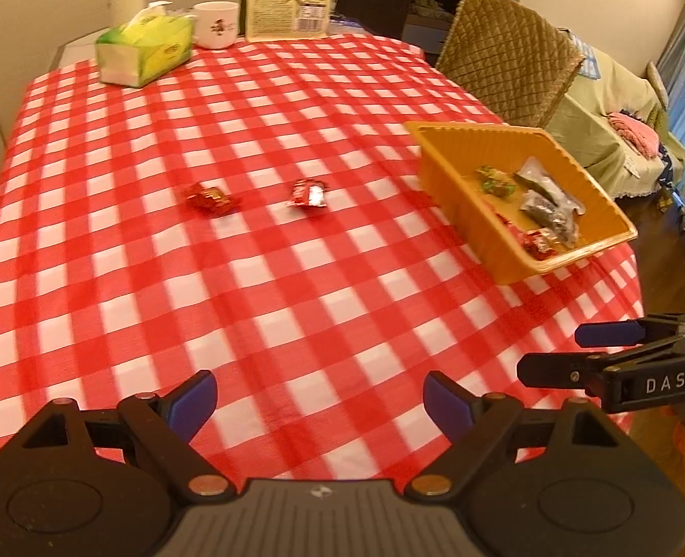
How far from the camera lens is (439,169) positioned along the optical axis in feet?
1.204

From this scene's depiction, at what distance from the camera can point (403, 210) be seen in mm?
388

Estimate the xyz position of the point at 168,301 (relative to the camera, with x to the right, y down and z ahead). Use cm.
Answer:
(-13.2, 1.7, 26.8)

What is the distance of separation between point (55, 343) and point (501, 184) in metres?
0.499

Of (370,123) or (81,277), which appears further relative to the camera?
(370,123)

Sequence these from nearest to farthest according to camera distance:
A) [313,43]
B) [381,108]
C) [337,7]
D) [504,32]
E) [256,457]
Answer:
1. [256,457]
2. [381,108]
3. [313,43]
4. [504,32]
5. [337,7]

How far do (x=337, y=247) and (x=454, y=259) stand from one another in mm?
116

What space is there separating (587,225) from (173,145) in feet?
1.775

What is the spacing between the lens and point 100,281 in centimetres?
26.3

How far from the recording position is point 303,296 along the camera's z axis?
0.299 m

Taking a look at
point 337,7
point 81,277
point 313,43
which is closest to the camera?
point 81,277

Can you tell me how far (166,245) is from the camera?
299 mm

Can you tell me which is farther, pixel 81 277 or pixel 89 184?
pixel 89 184

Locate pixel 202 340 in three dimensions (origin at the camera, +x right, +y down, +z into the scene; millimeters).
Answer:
(-100, 44, 256)

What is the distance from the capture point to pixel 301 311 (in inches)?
11.41

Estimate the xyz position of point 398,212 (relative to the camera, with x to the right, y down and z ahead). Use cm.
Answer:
(5.8, -6.7, 38.4)

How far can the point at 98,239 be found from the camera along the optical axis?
0.288 meters

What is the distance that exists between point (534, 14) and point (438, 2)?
3.050 metres

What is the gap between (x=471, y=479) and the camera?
0.202 feet

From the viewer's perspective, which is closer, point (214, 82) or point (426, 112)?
point (214, 82)

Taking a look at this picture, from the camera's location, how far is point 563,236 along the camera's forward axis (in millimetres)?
423

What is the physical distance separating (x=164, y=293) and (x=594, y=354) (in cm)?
29.0

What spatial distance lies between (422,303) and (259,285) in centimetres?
13.7
